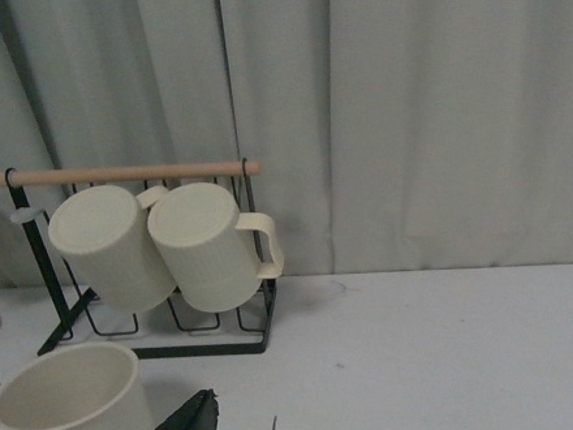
Prompt: Can you tell whether the cup seen at (198, 227) is broader than 20 centimetres? True or false?
Response: False.

